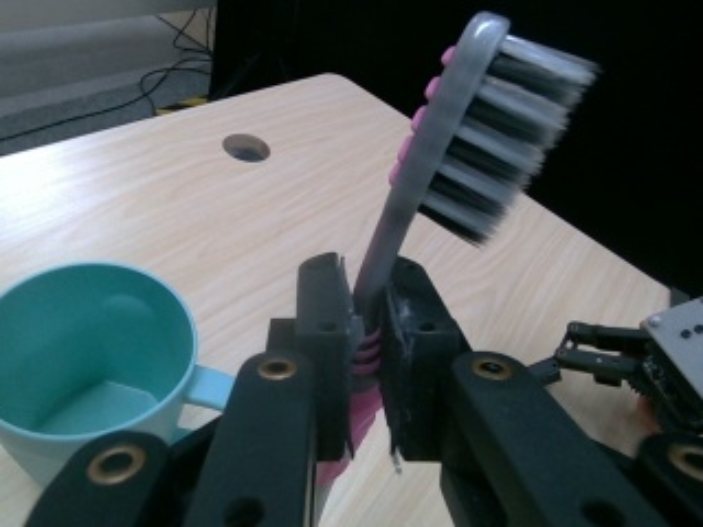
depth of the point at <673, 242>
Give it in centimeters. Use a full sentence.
The z-distance from the camera to the point at <673, 242> is 92.4 cm.
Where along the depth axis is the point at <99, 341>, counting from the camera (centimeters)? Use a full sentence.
Measured from the camera, the point at <99, 341> is 24.1 cm away.
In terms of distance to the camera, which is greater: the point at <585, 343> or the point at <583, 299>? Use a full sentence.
Comparing the point at <585, 343> with the point at <583, 299>, the object at greater depth is the point at <583, 299>.
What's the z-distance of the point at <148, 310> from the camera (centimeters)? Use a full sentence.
In this image, the depth of the point at <148, 310> is roughly 22.8 cm.
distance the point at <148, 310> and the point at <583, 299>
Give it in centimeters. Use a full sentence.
The actual distance between the point at <148, 310> and the point at <583, 299> is close to 41.9 cm.
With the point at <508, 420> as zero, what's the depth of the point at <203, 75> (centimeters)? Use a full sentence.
The depth gap between the point at <508, 420> and the farther point at <203, 75> is 179.9 cm.
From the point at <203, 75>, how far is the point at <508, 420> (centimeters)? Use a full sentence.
Going straight from the point at <203, 75> to the point at <508, 420> covers 205.5 cm.
